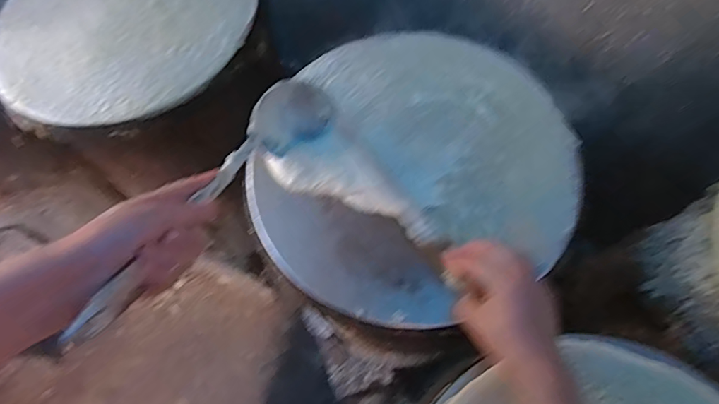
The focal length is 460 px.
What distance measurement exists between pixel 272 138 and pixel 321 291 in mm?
176

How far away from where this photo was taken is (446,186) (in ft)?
1.684

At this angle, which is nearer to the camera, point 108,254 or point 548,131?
point 108,254

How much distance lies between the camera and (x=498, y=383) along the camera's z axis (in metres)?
0.423

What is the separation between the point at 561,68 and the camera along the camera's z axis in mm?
867

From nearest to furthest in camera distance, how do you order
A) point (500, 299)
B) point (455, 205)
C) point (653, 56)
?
1. point (500, 299)
2. point (455, 205)
3. point (653, 56)

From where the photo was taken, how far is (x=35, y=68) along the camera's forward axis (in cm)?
61.5

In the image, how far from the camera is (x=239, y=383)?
1220mm

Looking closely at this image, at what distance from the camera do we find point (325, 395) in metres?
1.175

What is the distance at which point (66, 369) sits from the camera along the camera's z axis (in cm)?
124.9

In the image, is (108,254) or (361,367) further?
(361,367)

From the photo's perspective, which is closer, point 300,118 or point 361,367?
point 300,118

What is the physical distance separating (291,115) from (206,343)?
96.5 centimetres

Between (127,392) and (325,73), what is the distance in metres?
1.096

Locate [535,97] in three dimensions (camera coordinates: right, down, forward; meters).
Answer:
(0.213, -0.126, 0.561)

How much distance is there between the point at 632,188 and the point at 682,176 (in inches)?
3.76

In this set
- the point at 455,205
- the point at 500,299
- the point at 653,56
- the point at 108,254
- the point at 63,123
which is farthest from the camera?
the point at 653,56

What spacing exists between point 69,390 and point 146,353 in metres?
0.209

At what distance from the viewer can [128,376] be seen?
1251 mm

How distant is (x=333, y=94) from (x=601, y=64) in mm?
547

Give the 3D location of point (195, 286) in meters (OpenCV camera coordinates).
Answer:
(-0.471, 0.243, 1.330)

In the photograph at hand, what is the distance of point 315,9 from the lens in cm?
93.4

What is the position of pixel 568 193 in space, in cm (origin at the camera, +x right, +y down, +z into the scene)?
(23.3, -0.9, 51.5)
